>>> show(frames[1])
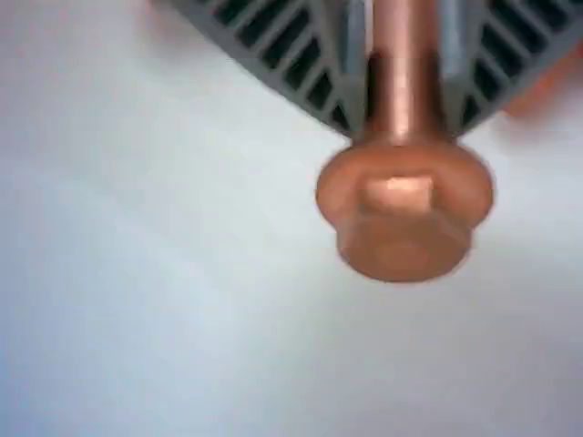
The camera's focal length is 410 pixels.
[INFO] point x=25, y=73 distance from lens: 117 millimeters
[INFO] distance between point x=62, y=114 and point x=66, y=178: 21 millimeters
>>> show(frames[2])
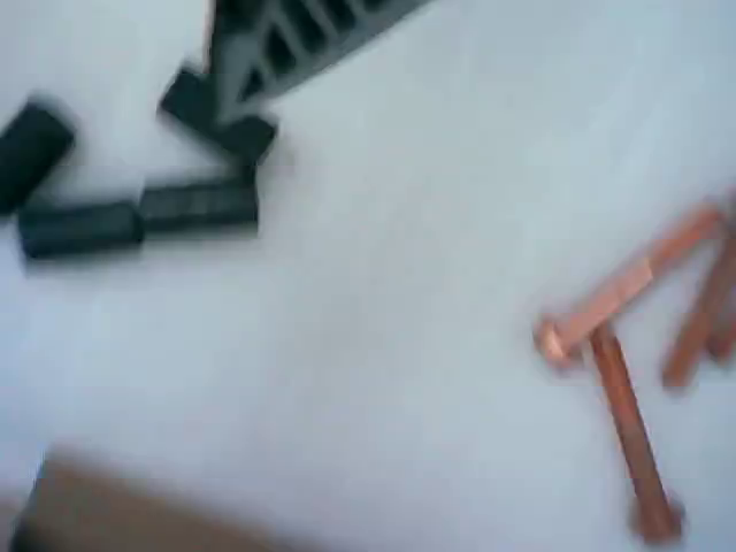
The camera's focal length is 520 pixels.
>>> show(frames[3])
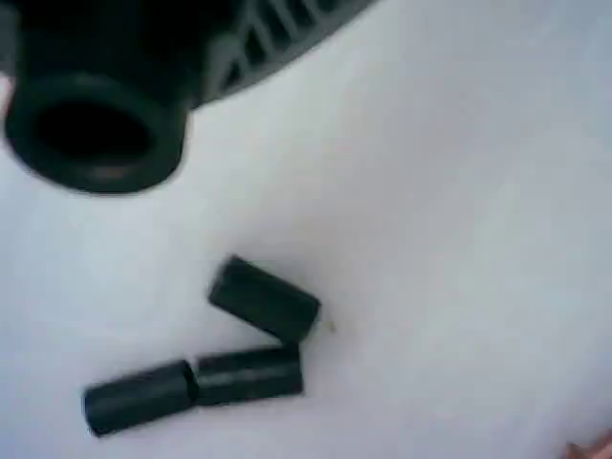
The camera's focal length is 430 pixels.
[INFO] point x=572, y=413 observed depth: 263 millimeters
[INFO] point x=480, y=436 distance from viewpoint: 258 millimeters
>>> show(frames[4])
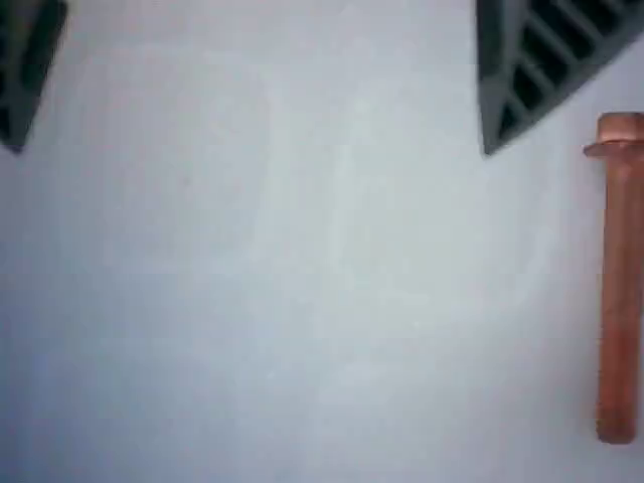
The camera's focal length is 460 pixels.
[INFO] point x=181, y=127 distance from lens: 223 millimeters
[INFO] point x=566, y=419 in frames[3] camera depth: 262 millimeters
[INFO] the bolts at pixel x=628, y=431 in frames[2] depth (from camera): 313 millimeters
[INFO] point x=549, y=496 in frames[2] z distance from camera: 307 millimeters
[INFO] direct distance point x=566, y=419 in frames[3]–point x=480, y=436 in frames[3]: 55 millimeters
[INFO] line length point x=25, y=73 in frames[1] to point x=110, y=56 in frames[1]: 26 millimeters
